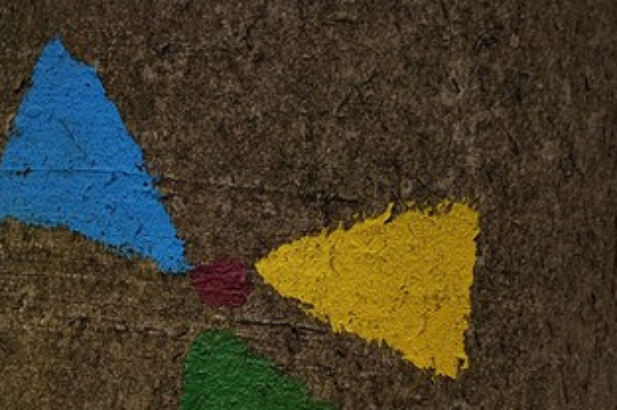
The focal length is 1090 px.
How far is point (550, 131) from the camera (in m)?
0.583
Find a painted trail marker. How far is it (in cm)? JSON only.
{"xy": [221, 371], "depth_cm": 56.0}
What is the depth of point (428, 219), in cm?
56.7
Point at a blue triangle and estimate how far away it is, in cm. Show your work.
Pixel: (81, 166)
Endpoints: (26, 89), (170, 273)
Size in pixels = sqrt((170 - 26)**2 + (273 - 89)**2) = 234 px
Physical size ~ 12.5 cm
Distance from the camera = focal length * physical size / size in pixels = 1090 * 12.5 / 234 = 58.2 cm
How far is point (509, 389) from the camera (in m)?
0.571
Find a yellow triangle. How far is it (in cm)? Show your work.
Pixel: (389, 280)
Endpoints: (257, 263), (468, 292)
Size in pixels = sqrt((468 - 257)**2 + (292 - 263)**2) = 213 px
Physical size ~ 11.0 cm
Distance from the camera = focal length * physical size / size in pixels = 1090 * 11.0 / 213 = 56.3 cm
